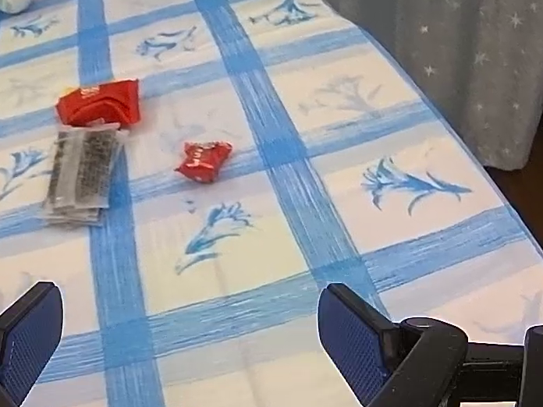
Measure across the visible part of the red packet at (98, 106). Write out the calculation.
Real size ≈ 6.3 cm
Edges: (56, 110), (139, 103)
Apparent size = √((139 - 56)² + (110 - 103)²) = 83 px
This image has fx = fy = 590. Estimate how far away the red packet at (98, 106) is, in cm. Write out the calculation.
Depth = focal length · real size / apparent size = 590 · 6.3 / 83 = 44.8 cm
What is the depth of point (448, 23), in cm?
110.1
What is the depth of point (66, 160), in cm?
37.3
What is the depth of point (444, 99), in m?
1.210
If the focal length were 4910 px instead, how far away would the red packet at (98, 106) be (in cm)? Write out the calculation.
Depth = focal length · real size / apparent size = 4910 · 6.3 / 83 = 372.7 cm
